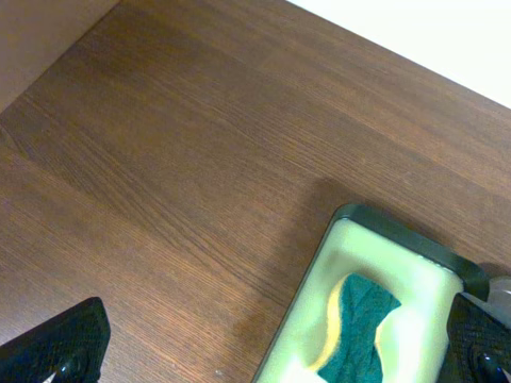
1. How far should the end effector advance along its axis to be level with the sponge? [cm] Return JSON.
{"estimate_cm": 20.9}
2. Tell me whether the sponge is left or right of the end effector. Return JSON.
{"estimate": "right"}
